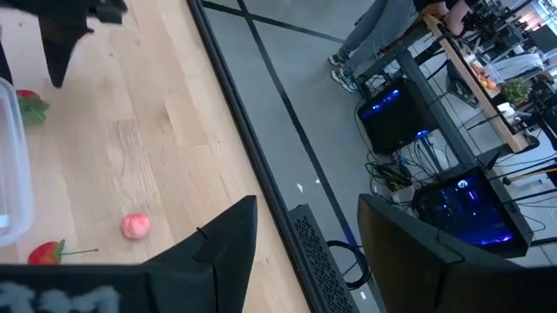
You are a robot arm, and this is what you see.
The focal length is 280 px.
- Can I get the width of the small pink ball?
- roughly 30 millimeters
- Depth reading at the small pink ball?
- roughly 314 millimeters
